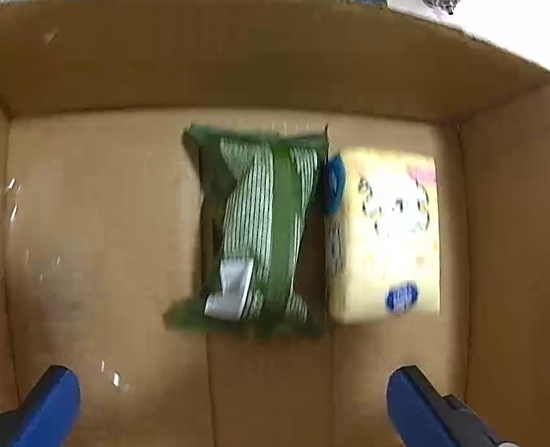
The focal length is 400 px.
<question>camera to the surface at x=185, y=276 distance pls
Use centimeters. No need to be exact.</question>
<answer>22 centimeters</answer>
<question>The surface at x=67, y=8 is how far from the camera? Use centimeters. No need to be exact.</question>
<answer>12 centimeters</answer>
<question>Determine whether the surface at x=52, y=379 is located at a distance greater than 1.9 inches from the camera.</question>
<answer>yes</answer>
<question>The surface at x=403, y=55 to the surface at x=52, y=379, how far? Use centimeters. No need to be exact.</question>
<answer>20 centimeters</answer>
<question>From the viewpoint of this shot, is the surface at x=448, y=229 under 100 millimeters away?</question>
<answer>no</answer>
